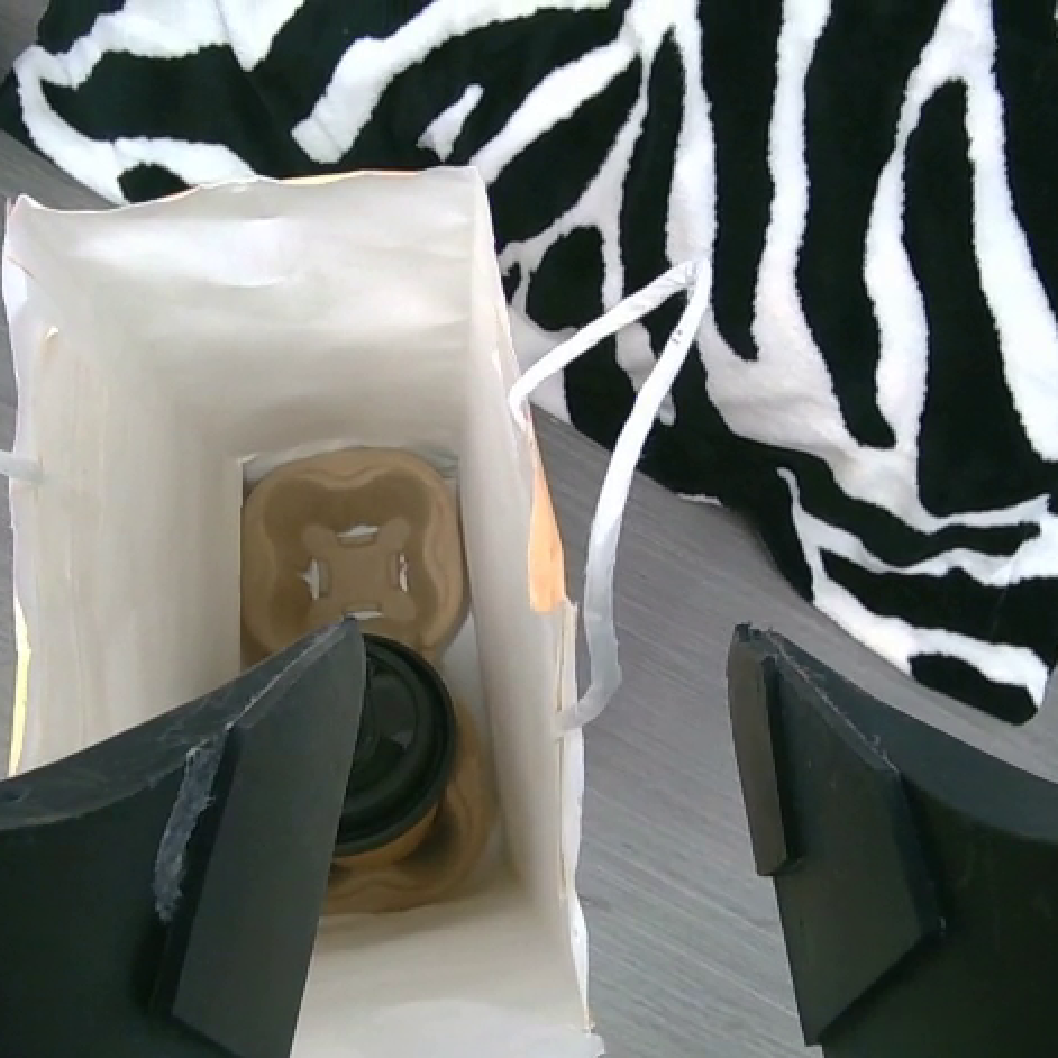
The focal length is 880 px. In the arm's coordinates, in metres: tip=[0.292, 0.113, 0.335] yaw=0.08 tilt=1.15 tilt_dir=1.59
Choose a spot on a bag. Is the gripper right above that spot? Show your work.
Bag: at (214, 335)
Going straight down, the gripper lands at: (479, 733)
Gap right in the image: about -0.094 m
Gap up in the image: about 0.113 m
Image right, in the arm's axes = (cos(yaw), sin(yaw)) = (cos(0.08), sin(0.08)) = (0.997, 0.080)
Image up, in the arm's axes = (-sin(yaw), cos(yaw)) = (-0.080, 0.997)
Move = gap right * image right + gap up * image up = -0.094 * (0.997, 0.080) + 0.113 * (-0.080, 0.997) = (-0.103, 0.105) m
New position = tip + move = (0.292, 0.113) + (-0.103, 0.105) = (0.189, 0.218) m
Length of the move = sqrt((-0.103)^2 + 0.105^2) = 0.147 m
Lined up (within 0.02 m)? 0.147 >= 0.02, so no
